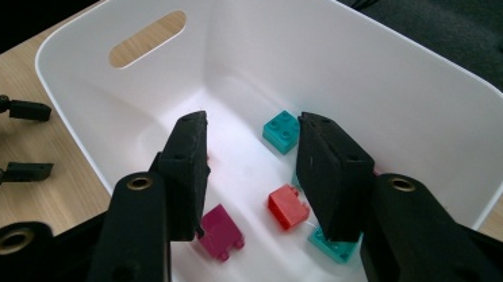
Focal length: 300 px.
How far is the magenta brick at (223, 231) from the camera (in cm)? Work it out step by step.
Actual size: about 3.3 cm
Opposite edges: (202, 246), (235, 223)
Apparent size = sqrt((235 - 202)^2 + (246 - 223)^2) = 40 px
Distance from the camera = focal length * actual size / apparent size = 300 * 3.3 / 40 = 24.8 cm
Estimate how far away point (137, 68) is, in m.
0.278
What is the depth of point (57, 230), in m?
0.287
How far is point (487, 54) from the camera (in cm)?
114.1
